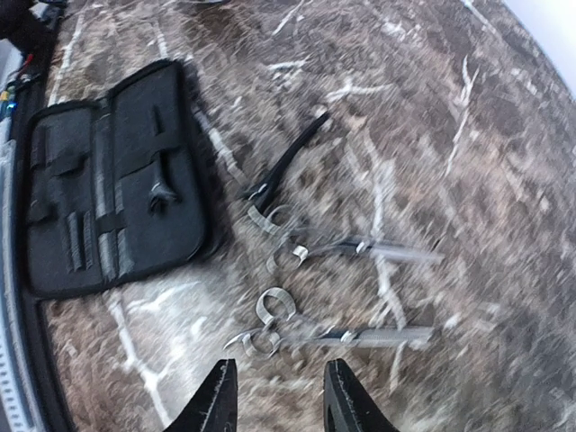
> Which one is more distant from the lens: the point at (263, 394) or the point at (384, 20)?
point at (384, 20)
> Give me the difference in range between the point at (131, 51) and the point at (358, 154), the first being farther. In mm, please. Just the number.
59
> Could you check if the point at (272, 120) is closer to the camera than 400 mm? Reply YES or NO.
YES.
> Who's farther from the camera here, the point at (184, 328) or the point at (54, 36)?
point at (54, 36)
